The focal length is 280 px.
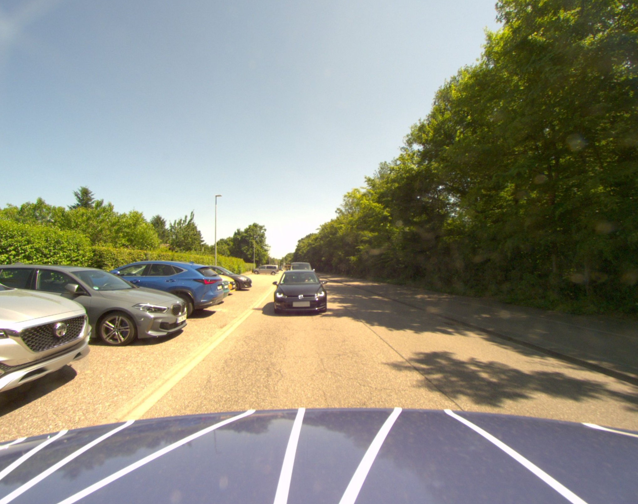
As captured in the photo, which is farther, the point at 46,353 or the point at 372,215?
the point at 372,215

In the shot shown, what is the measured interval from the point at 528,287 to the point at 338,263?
46.8 metres

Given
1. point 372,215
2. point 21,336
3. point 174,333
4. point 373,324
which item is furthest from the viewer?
point 372,215

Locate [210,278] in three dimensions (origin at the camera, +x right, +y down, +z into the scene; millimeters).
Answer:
(-3360, 839, 8527)

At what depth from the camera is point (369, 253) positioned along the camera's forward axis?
128 feet

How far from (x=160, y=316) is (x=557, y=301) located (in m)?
14.3

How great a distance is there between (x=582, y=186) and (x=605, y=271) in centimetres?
336

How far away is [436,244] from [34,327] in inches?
904

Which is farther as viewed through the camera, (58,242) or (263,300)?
(263,300)

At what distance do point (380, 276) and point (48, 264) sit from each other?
98.0 ft

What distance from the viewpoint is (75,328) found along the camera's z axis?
3.37 meters

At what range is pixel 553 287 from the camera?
1238 cm

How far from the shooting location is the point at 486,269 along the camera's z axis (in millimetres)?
17362

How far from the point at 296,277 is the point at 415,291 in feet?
43.7

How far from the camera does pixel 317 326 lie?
323 inches

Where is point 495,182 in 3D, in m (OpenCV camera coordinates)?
(5.88, -2.29, 10.07)

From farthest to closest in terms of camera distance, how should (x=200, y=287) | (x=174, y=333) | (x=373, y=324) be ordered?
(x=373, y=324)
(x=200, y=287)
(x=174, y=333)

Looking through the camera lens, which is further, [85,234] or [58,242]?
[85,234]

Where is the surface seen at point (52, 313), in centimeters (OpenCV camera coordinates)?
(-338, 78, 336)

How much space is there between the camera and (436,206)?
21.0 m

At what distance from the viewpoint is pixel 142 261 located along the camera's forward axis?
51.7ft

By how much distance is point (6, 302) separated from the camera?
3.54 meters

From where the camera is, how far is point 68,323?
328cm
